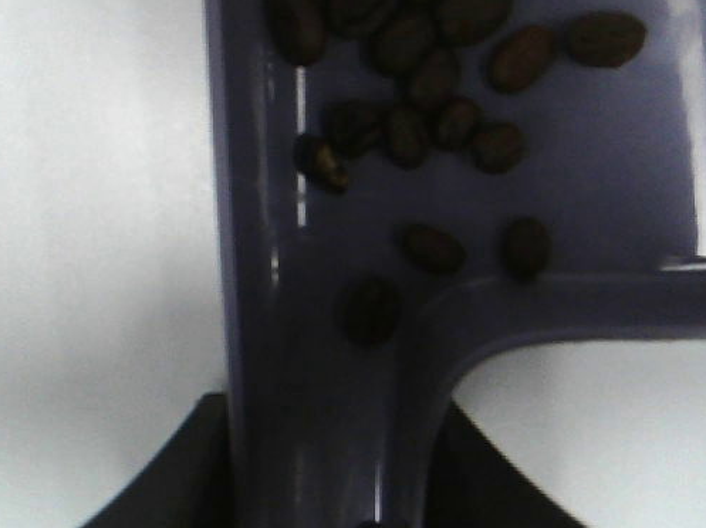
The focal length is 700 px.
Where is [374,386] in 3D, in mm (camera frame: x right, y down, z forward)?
(4, 21, 123)

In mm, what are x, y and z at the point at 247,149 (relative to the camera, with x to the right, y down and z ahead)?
(-17, -18, 110)

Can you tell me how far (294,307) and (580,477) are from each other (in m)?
0.06

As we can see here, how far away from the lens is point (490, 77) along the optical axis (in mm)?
111

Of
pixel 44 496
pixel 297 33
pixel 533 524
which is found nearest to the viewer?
pixel 533 524

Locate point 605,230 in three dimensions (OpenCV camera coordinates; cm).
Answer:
(4.3, -0.6, 12.1)

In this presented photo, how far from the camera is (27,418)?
0.12m

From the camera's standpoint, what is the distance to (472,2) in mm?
106

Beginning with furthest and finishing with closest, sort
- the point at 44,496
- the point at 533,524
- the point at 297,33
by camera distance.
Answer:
the point at 44,496 → the point at 297,33 → the point at 533,524

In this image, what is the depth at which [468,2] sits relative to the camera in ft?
0.35

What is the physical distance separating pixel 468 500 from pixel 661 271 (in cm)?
6.1

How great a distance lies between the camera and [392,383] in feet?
0.40

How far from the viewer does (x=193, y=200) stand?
0.367 feet

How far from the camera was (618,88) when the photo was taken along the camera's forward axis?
115mm

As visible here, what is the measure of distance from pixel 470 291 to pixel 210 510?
0.06 meters

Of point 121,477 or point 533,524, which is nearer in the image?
point 533,524

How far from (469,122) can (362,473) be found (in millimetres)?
64

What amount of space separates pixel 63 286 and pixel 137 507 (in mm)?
47

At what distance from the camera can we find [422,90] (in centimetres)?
10.9

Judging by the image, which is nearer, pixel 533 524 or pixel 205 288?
pixel 533 524

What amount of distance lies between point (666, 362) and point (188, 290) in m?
0.08

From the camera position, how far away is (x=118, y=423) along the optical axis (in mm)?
122

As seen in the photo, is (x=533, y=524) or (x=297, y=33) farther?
(x=297, y=33)
